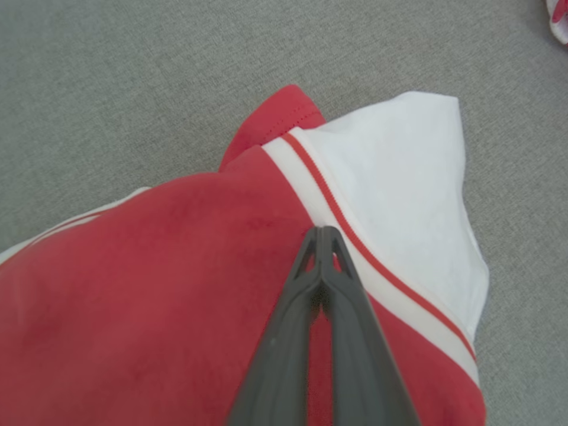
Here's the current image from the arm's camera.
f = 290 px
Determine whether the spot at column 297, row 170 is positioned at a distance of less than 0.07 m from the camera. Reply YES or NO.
NO
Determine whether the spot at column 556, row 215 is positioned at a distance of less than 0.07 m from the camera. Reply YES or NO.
NO
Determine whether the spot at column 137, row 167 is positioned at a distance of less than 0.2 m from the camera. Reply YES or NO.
YES
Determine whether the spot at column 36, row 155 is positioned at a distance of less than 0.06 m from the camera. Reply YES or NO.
NO
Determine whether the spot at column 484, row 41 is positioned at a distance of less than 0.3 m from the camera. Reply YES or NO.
YES
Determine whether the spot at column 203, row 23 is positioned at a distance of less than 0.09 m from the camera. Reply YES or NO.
NO
